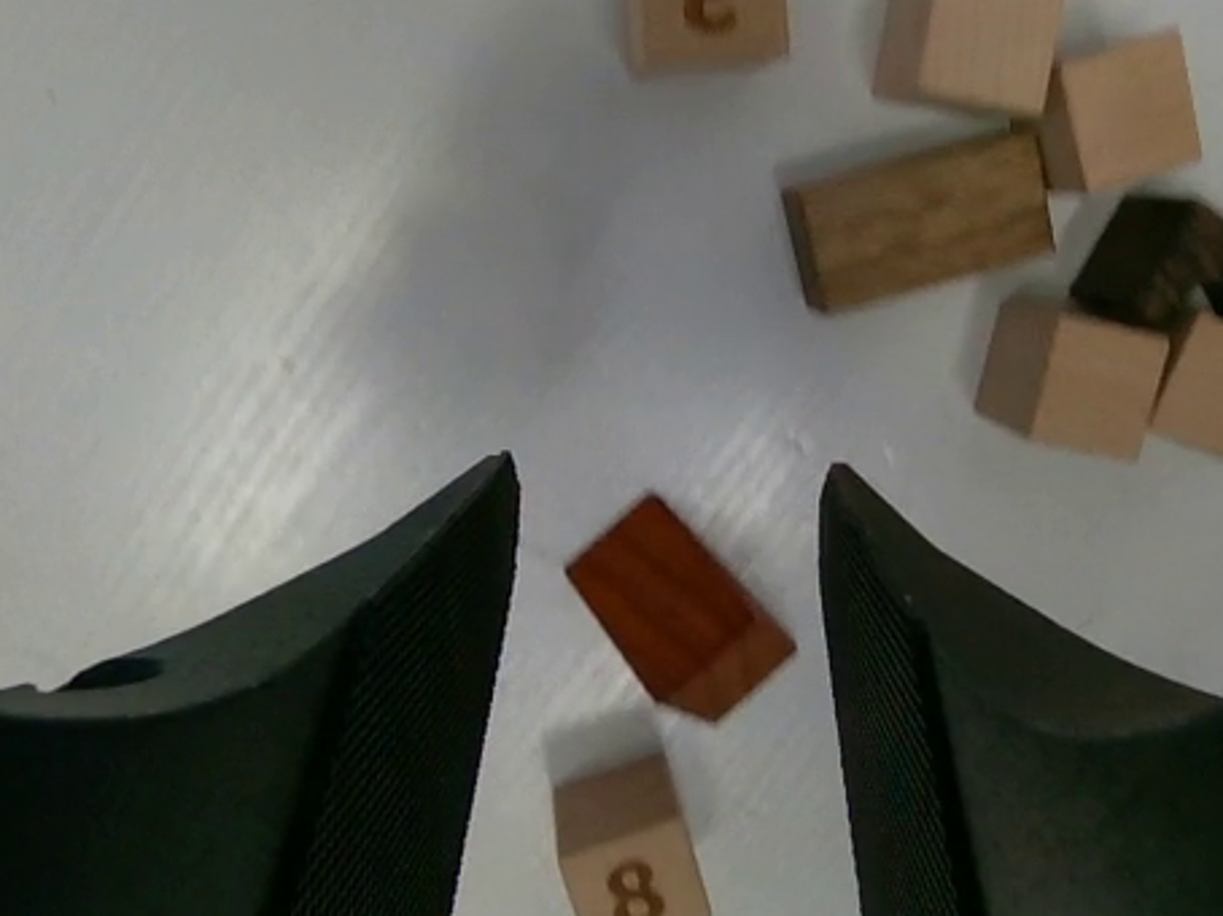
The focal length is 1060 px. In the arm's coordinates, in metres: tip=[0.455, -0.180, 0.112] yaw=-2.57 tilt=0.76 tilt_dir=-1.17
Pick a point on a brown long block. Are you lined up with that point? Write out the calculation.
Brown long block: pixel (919, 219)
Where the gripper would land, going straight down: (615, 369)
Error right in the image: about 0.069 m
Error up in the image: about 0.035 m
Image right, in the arm's axes = (cos(yaw), sin(yaw)) = (cos(-2.57), sin(-2.57)) = (-0.841, -0.541)
Image up, in the arm's axes = (-sin(yaw), cos(yaw)) = (0.541, -0.841)
Move = error right * image right + error up * image up = 0.069 * (-0.841, -0.541) + 0.035 * (0.541, -0.841) = (-0.039, -0.067) m
Target = tip + move = (0.455, -0.180) + (-0.039, -0.067) = (0.416, -0.247) m
Distance to move = sqrt((-0.039)^2 + (-0.067)^2) = 0.078 m
Lined up (within 0.02 m)? 0.078 >= 0.02, so no
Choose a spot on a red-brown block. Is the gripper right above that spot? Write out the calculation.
Red-brown block: pixel (677, 604)
Where the gripper would land, going straight down: (615, 369)
Error right in the image: about 0.013 m
Error up in the image: about -0.052 m
Image right, in the arm's axes = (cos(yaw), sin(yaw)) = (cos(-2.57), sin(-2.57)) = (-0.841, -0.541)
Image up, in the arm's axes = (-sin(yaw), cos(yaw)) = (0.541, -0.841)
Move = error right * image right + error up * image up = 0.013 * (-0.841, -0.541) + (-0.052) * (0.541, -0.841) = (-0.039, 0.037) m
Target = tip + move = (0.455, -0.180) + (-0.039, 0.037) = (0.416, -0.143) m
Distance to move = sqrt((-0.039)^2 + 0.037^2) = 0.054 m
Lined up (within 0.02 m)? 0.054 >= 0.02, so no
